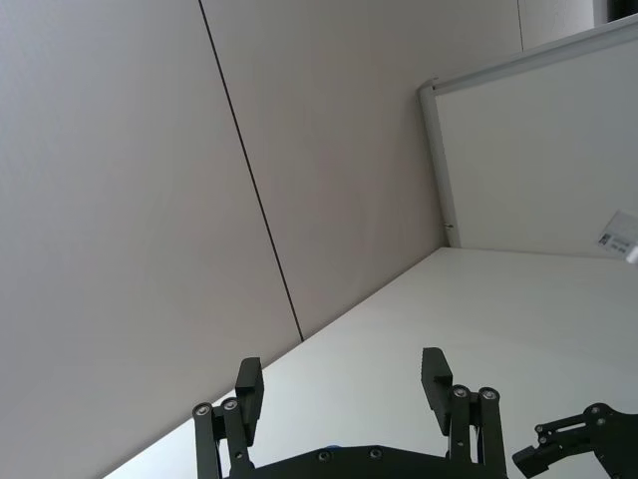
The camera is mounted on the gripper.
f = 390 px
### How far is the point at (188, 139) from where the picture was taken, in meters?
Approx. 0.497 m

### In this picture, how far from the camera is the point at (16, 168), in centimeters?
Approx. 39.3 cm

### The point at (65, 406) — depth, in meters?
Approx. 0.435 m

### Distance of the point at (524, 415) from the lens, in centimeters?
Approx. 39.3 cm

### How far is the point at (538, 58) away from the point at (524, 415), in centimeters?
Approx. 50.1 cm

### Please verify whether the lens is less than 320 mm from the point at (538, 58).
No

